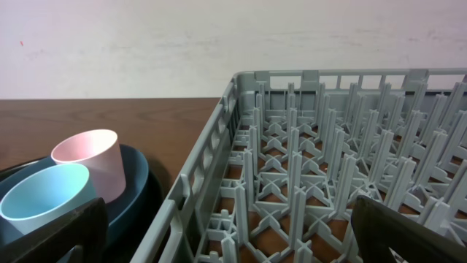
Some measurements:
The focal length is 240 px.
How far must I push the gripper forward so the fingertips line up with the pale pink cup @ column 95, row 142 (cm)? 21.3
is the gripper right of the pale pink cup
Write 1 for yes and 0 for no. 1
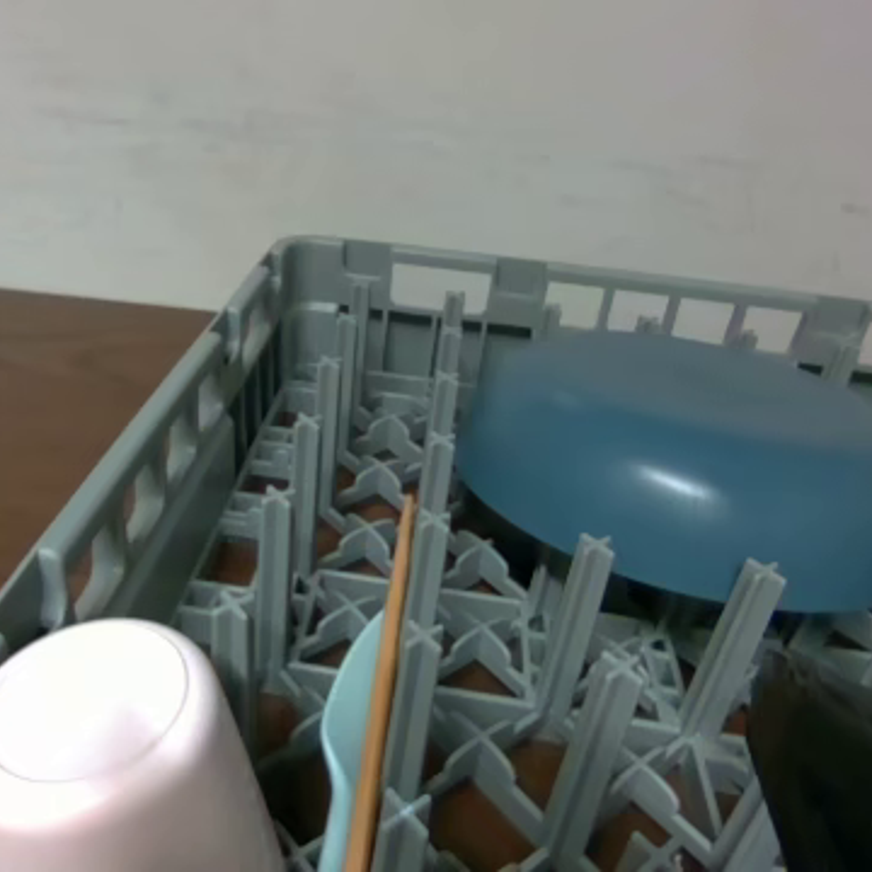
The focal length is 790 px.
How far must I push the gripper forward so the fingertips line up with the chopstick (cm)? 8.5
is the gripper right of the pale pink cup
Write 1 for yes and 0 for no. 1
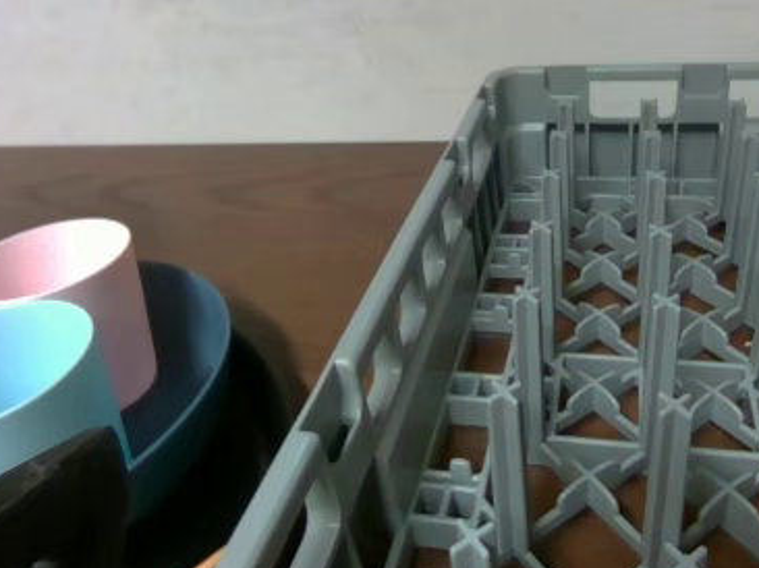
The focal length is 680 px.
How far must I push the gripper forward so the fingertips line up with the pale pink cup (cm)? 21.4
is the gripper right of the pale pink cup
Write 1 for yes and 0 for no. 1
